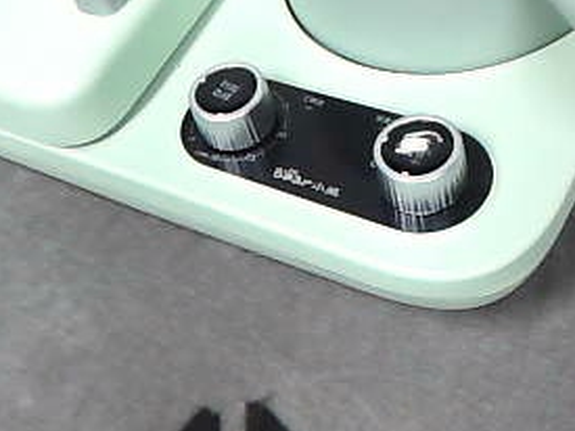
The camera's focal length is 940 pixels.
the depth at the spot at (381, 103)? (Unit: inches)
Approximately 15.3 inches.
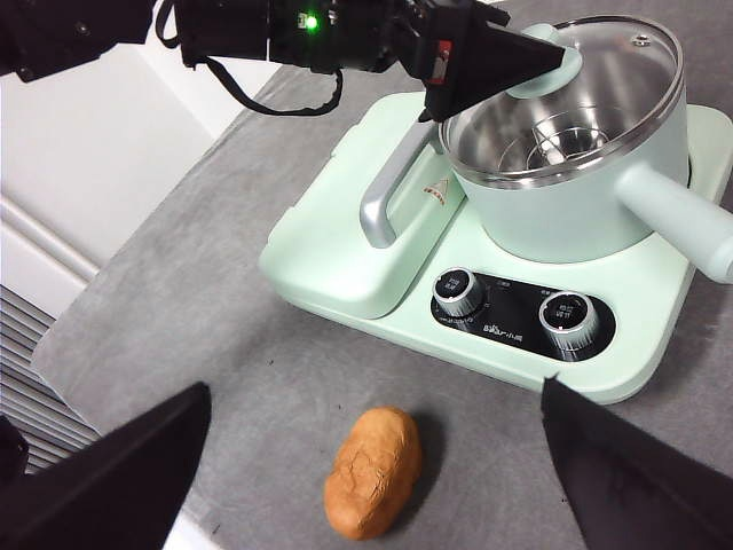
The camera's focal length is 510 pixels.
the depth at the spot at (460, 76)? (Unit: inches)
Approximately 12.3 inches.
